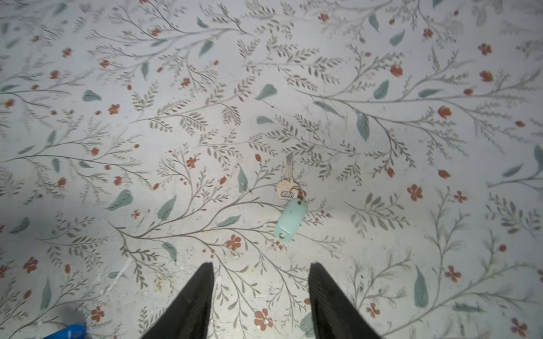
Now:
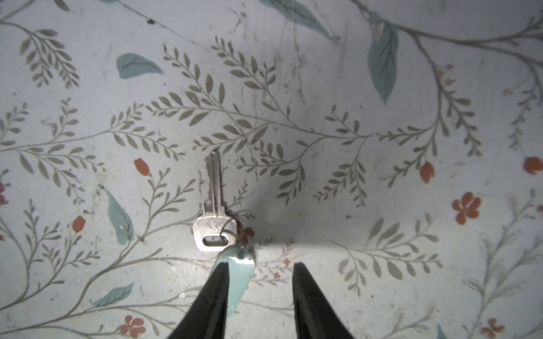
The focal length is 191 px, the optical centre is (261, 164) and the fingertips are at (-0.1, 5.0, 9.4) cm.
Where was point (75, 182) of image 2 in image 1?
[227, 161]
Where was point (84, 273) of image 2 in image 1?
[217, 206]
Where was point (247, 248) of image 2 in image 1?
[303, 200]
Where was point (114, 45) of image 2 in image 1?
[257, 112]
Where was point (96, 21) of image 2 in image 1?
[252, 105]
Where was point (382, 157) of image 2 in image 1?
[367, 163]
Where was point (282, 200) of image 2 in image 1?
[320, 178]
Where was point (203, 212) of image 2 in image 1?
[282, 180]
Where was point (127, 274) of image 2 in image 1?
[239, 209]
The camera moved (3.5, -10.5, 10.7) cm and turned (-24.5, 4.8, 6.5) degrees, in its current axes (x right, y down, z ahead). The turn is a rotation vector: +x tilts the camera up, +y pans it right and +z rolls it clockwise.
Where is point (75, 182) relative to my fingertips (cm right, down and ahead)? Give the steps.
Same point in image 1: (227, 161)
Lens distortion: small
Without the rotation = (227, 161) rotated by (24.5, -4.8, -6.5) degrees = (200, 78)
Parallax in x = 200 − 75 = 125 px
Pixels from centre = 200 − 261 = -61 px
Depth = (focal length × move right − pixels from centre × move ahead) ÷ parallax = (191 × 3.5 − (-61) × 10.7) ÷ 125 = (668.5 − (-652.7)) ÷ 125 = 1321.2 ÷ 125 = 10.6 cm
Right of the camera = (x − centre x) × depth ÷ focal length = (75 − 261) × 10.6 ÷ 191 = -10.3 cm
Down from the camera = (y − centre y) × depth ÷ focal length = (182 − 164) × 10.6 ÷ 191 = 1.0 cm
From the fingertips = (right, down, depth) − fingertips = (-10.3, 1.0, 10.6) − (-0.1, 5.0, 9.4) = (-10.2, -4.0, 1.2) cm
Between the fingers? no
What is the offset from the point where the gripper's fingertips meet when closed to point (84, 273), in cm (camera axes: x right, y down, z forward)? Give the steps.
Same point in image 1: (217, 206)
Lens distortion: small
Without the rotation = (217, 206) rotated by (24.5, -4.8, -6.5) degrees = (200, 129)
Parallax in y = 129 − 273 = -144 px
Pixels from centre = 129 − 164 = -35 px
Depth = (focal length × move down − pixels from centre × move ahead) ÷ parallax = (191 × (-10.5) − (-35) × 10.7) ÷ (-144) = (-2005.5 − (-374.5)) ÷ (-144) = -1631 ÷ (-144) = 11.3 cm
Right of the camera ≈ -10.5 cm
Down from the camera ≈ 6.0 cm
From the fingertips = (right, down, depth) − fingertips = (-10.5, 6.0, 11.3) − (-0.1, 5.0, 9.4) = (-10.4, 1.0, 1.9) cm
Between the fingers? no
